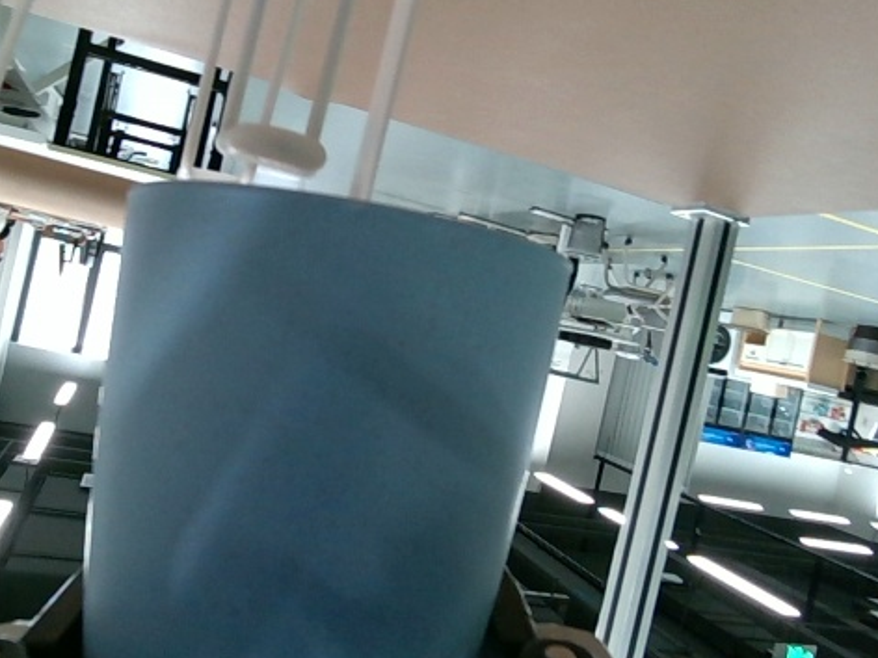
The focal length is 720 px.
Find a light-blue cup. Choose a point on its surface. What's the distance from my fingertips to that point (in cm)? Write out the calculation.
Where the fingertips would meet: at (299, 568), depth ≈ 16.4 cm
Light-blue cup: at (328, 367), depth ≈ 9.8 cm
Ahead = object depth - fingertip depth = 9.8 - 16.4 = -6.6 cm
Right of the fingertips ≈ 0.8 cm
Down from the fingertips ≈ -5.3 cm
Distance = √(ahead² + right² + down²) = √((-6.6)² + 0.8² + (-5.3)²) = 8.5 cm
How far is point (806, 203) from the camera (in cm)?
64.8
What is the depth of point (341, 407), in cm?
9.9
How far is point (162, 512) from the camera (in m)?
0.105
